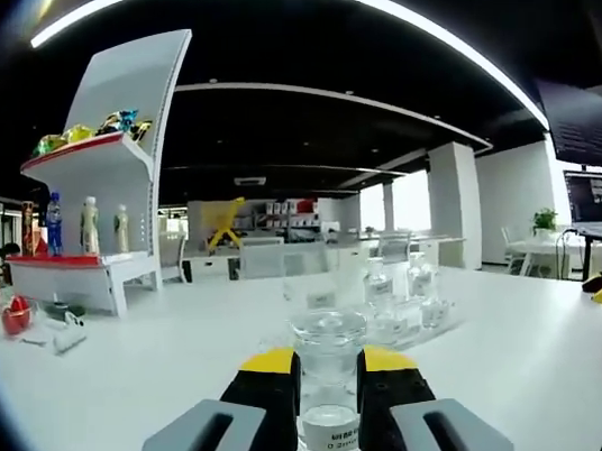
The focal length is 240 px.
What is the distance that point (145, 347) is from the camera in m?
0.354

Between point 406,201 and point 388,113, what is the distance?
246.0 cm

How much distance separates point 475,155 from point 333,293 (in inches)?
228.05

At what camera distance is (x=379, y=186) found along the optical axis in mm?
5407

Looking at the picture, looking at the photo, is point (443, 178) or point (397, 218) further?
point (397, 218)

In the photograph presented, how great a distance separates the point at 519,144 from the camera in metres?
3.062

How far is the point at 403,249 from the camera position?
273.4 centimetres

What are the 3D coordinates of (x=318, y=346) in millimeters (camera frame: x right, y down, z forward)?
(6, 49, 88)

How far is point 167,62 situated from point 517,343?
5.207 feet

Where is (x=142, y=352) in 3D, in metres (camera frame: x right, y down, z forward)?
(-0.313, 0.236, 0.330)

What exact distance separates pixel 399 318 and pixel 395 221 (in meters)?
5.321

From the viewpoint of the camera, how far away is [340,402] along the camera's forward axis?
88 millimetres

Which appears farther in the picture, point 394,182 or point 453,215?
point 394,182

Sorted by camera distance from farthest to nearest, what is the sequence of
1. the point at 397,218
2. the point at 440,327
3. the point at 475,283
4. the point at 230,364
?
the point at 397,218
the point at 475,283
the point at 440,327
the point at 230,364

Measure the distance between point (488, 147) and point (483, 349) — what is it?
5.345 m

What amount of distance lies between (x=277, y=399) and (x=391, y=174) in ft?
18.938

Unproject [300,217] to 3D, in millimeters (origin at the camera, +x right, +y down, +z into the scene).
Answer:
(-14, -184, 5201)

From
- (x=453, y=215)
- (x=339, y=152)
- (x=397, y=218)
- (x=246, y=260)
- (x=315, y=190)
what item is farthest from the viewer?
(x=315, y=190)

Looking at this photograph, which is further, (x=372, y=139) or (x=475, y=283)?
(x=372, y=139)

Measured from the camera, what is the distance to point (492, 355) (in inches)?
9.58

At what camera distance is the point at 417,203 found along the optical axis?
4.906m

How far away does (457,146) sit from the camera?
3.688m

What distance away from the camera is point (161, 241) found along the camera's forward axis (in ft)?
5.406
